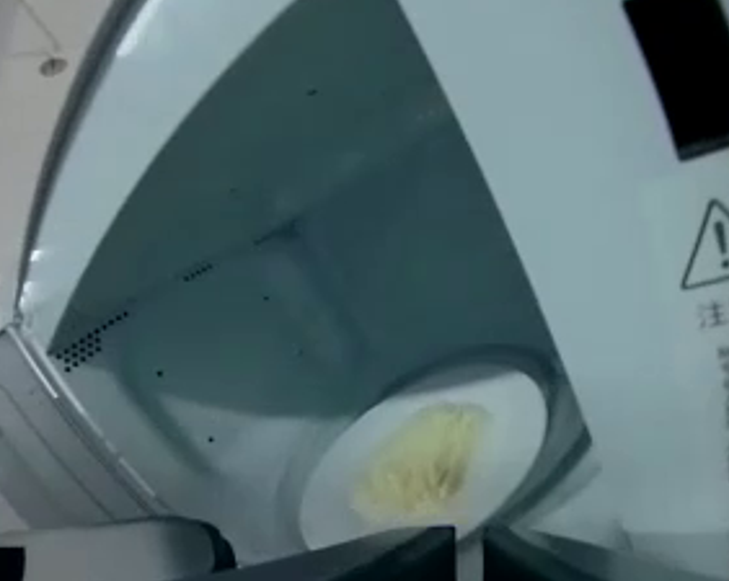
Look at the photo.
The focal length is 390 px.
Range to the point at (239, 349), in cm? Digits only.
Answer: 35.8
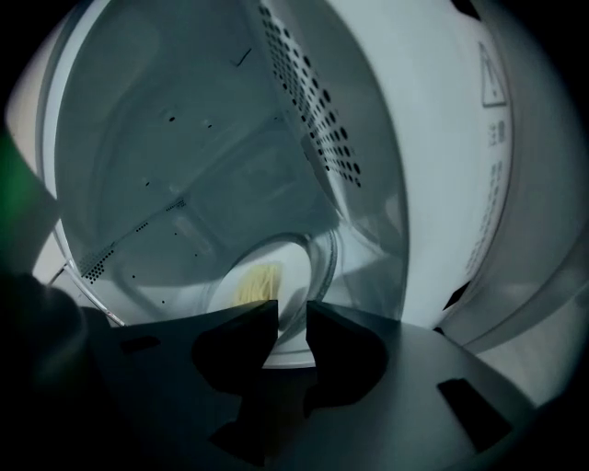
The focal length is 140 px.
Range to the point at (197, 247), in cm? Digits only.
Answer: 29.1
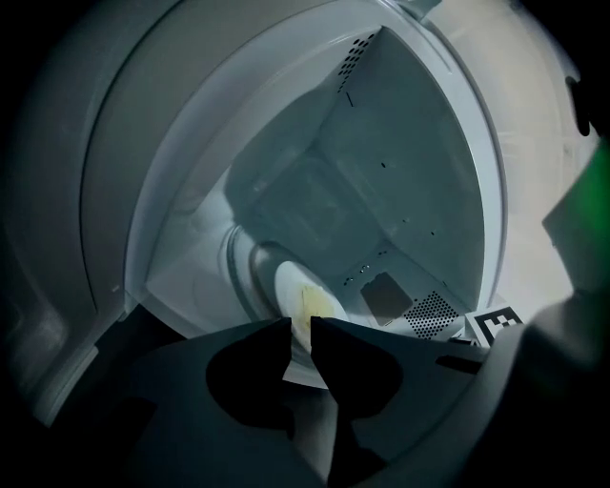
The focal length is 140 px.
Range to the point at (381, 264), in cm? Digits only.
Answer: 29.7
